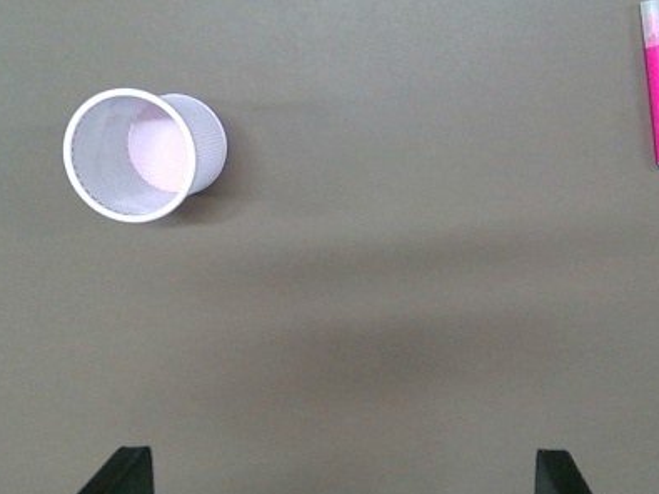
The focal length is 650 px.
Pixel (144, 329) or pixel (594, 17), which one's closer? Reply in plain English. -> The nearer to the camera, of pixel (594, 17) and pixel (144, 329), is pixel (594, 17).
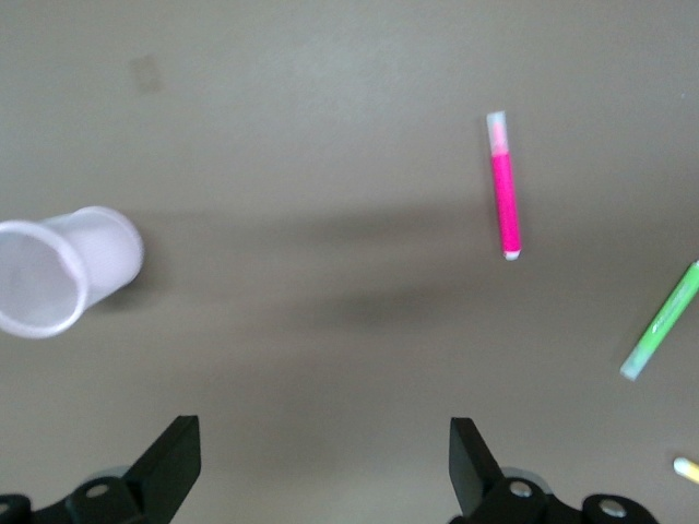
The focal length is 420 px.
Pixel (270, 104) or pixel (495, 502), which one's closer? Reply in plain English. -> The nearer to the camera, of pixel (495, 502) and pixel (270, 104), is pixel (495, 502).
